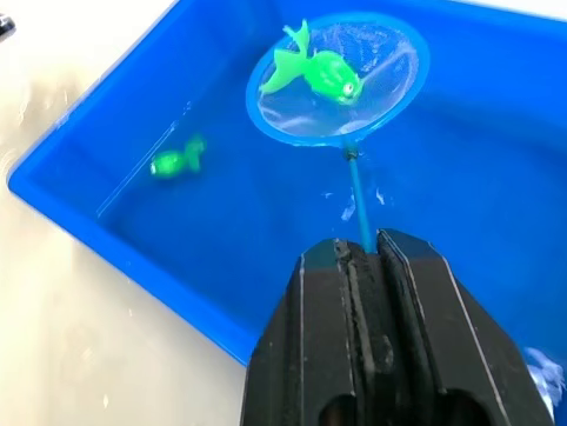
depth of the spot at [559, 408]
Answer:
That's 171 millimetres.
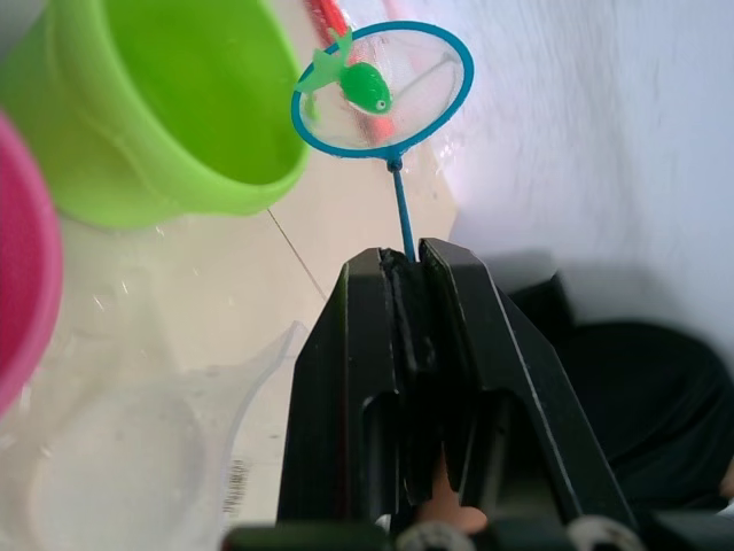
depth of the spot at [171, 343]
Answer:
That's 251 millimetres.
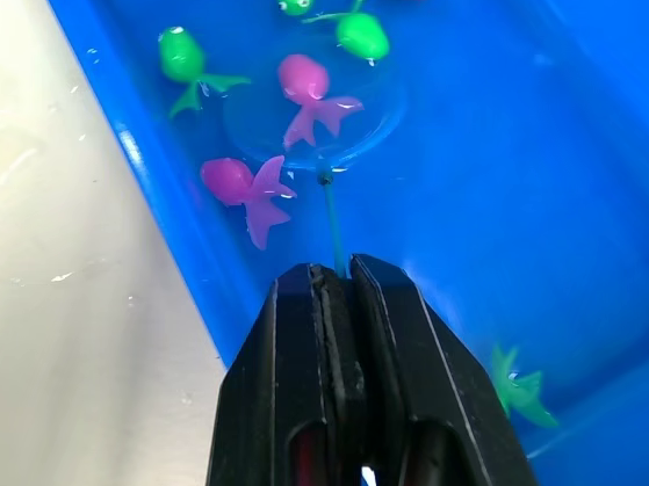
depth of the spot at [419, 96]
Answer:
That's 185 millimetres.
